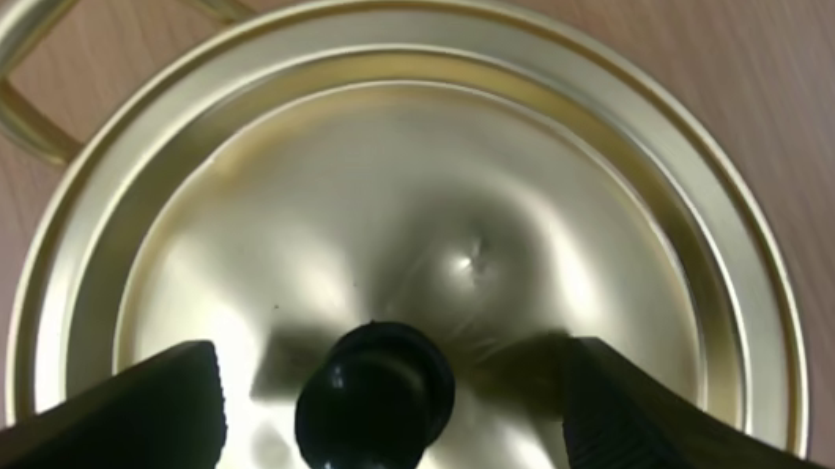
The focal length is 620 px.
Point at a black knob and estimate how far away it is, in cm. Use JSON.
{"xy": [375, 405], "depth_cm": 10.7}
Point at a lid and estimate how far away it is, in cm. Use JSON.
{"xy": [438, 164], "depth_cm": 14.0}
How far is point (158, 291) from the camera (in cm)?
14.7
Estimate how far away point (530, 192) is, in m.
0.139
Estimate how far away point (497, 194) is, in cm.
13.9
